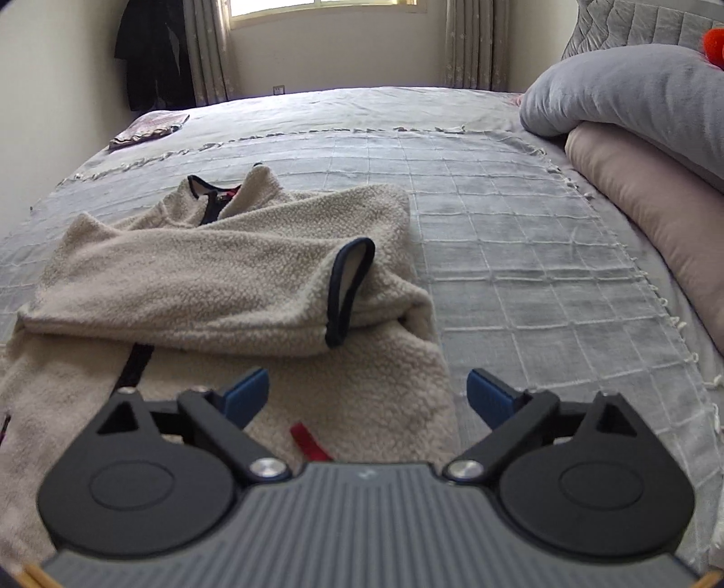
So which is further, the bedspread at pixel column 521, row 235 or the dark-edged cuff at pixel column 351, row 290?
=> The bedspread.
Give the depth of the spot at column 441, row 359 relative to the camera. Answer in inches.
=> 9.4 inches.
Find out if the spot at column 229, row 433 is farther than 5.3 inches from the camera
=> No.
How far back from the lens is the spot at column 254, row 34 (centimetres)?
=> 171.7 centimetres.
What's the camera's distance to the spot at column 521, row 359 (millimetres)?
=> 268 millimetres.
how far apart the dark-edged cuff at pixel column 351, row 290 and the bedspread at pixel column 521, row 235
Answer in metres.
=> 0.265 metres.
